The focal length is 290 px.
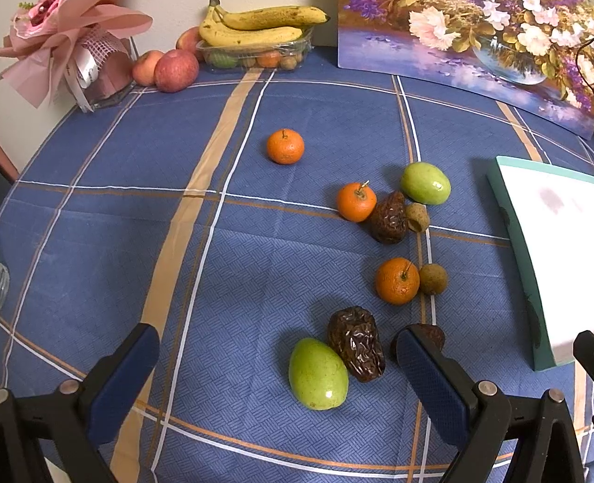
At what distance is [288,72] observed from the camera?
401 millimetres

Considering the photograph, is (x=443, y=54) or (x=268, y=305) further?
(x=443, y=54)

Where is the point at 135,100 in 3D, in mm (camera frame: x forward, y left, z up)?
(399, 278, 251)

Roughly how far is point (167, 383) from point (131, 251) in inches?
5.31

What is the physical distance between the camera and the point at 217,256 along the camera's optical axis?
0.806 ft

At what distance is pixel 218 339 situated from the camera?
210 mm

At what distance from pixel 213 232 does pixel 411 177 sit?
0.194 m

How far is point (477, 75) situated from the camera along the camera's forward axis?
0.355 metres

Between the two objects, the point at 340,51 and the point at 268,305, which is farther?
the point at 340,51

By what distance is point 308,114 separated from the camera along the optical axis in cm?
33.8

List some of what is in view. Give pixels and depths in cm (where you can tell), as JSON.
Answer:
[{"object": "plastic box", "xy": [242, 60], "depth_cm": 39.9}, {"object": "flower painting", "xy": [471, 7]}, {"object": "pink bouquet", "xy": [73, 35], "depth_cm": 21.2}]

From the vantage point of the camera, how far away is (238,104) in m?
0.356

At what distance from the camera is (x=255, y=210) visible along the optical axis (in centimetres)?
26.9

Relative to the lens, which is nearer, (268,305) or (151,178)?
(268,305)

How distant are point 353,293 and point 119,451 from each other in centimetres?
24.4

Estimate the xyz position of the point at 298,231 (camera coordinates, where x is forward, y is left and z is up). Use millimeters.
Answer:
(256, -1, 9)

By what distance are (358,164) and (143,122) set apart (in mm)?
318

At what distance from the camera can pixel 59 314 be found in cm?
21.5
